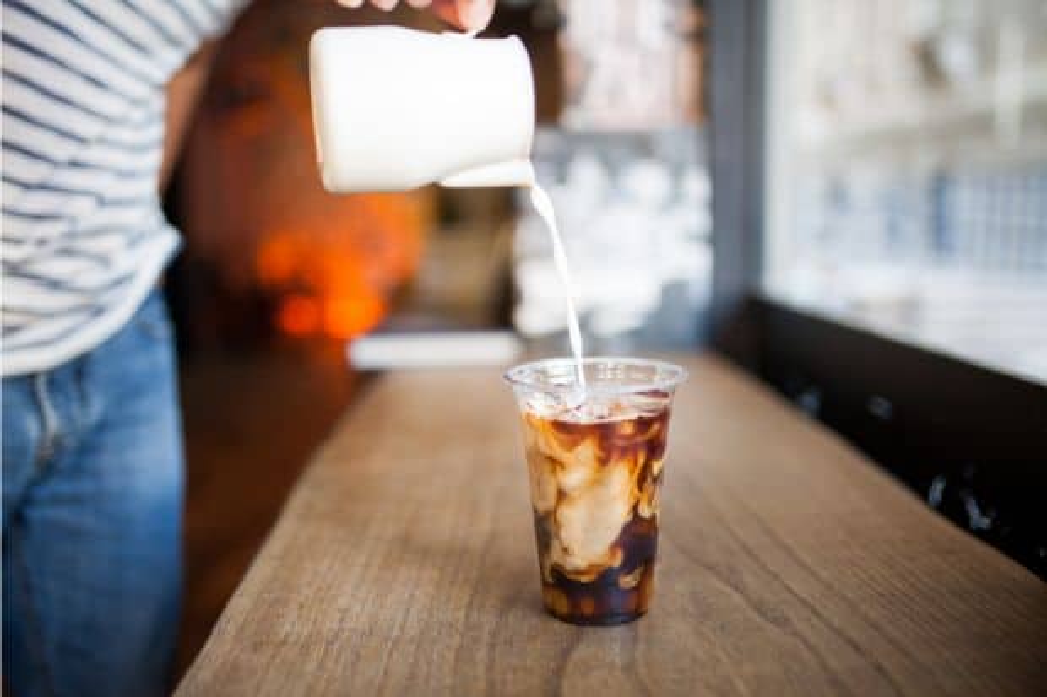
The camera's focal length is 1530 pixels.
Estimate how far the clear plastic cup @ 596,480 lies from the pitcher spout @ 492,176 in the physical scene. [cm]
18.1cm.
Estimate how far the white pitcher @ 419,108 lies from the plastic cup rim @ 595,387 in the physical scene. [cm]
17.3cm.
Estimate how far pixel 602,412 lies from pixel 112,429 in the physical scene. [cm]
50.6cm.
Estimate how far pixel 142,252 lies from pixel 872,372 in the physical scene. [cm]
58.8cm.
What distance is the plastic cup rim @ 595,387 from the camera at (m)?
0.817m.
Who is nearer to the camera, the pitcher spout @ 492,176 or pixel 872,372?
The pitcher spout @ 492,176.
